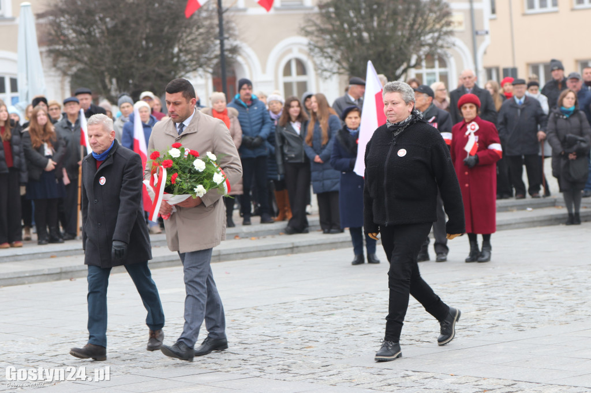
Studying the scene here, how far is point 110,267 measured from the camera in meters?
7.54

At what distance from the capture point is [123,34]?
2667cm

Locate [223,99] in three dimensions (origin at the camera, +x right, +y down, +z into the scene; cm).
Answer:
(-115, -155, 1555)

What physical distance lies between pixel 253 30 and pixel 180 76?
998 centimetres

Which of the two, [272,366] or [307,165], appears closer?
[272,366]

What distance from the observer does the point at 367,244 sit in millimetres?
12570

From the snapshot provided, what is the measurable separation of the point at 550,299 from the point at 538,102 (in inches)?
394

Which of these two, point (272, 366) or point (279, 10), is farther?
point (279, 10)

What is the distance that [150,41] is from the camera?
27.0 m

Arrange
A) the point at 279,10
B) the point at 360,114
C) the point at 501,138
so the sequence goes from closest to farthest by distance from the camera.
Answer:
the point at 360,114, the point at 501,138, the point at 279,10

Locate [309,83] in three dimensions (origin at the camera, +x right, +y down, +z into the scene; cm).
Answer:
(56, -446, 3841)

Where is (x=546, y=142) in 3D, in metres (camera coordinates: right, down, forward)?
(4.83, -1.05, 18.80)

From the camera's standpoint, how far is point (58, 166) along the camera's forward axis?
14.8m

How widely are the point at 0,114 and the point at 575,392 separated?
418 inches

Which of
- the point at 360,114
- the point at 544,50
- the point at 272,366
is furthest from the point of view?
the point at 544,50

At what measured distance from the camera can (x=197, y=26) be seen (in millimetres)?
27484

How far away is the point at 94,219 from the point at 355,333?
228 cm

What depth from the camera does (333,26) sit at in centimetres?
3416

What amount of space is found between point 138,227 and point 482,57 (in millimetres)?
40093

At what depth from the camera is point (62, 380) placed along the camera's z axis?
6.84 metres

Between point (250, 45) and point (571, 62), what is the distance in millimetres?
18840

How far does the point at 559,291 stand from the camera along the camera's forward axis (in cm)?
954
